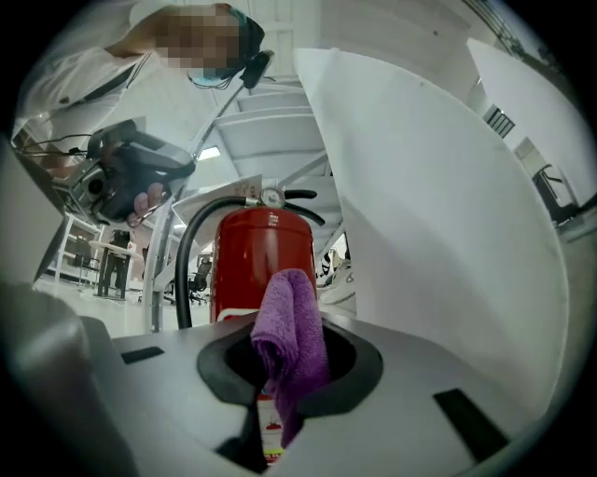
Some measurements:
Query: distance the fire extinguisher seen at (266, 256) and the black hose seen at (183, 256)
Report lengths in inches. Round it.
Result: ~4 in
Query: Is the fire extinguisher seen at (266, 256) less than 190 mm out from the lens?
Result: yep
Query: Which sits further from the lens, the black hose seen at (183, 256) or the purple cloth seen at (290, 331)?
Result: the black hose
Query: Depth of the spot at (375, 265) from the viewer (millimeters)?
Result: ~141 mm
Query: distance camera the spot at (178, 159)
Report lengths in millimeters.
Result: ~111 mm
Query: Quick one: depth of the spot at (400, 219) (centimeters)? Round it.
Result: ~10 cm
